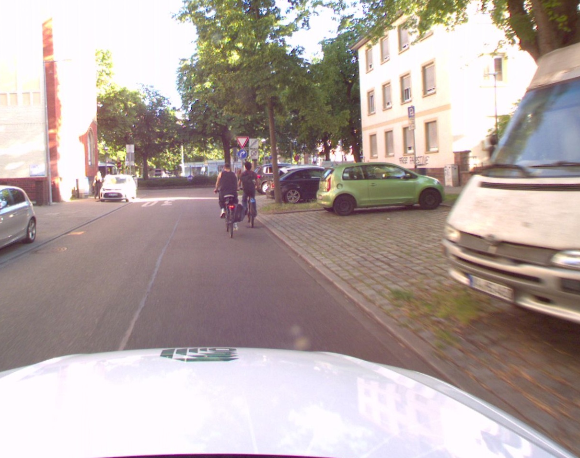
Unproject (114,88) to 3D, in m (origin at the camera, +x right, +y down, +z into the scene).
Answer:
(-13.85, -10.79, 33.60)

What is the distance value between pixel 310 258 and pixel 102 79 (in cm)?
3180

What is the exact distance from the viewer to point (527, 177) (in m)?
4.26

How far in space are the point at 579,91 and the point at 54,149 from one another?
24.2 m

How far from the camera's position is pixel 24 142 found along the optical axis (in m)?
22.5

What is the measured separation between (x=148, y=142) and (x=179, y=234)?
35.8 metres

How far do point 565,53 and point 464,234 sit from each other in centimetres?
187

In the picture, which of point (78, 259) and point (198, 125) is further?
point (198, 125)

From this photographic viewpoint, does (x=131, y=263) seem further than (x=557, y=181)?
Yes

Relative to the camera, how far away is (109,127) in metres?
36.3

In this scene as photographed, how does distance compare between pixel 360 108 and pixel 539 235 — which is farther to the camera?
pixel 360 108

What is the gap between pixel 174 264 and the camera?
24.9ft

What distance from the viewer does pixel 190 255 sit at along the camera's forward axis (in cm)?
829

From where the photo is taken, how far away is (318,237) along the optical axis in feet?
34.0

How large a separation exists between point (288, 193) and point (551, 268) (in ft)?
50.5

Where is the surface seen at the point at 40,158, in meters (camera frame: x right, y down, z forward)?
(-13.59, -3.62, 22.87)

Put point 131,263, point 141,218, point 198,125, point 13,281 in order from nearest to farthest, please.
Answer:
point 13,281 → point 131,263 → point 141,218 → point 198,125

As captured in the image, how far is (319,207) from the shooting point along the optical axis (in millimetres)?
16264

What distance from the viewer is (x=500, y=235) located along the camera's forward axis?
164 inches

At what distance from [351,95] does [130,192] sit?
1041 inches

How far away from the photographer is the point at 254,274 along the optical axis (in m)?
7.11

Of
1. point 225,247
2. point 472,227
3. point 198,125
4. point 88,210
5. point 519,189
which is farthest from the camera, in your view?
point 198,125

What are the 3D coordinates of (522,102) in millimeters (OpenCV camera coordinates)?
(2207, -1265, 5076)
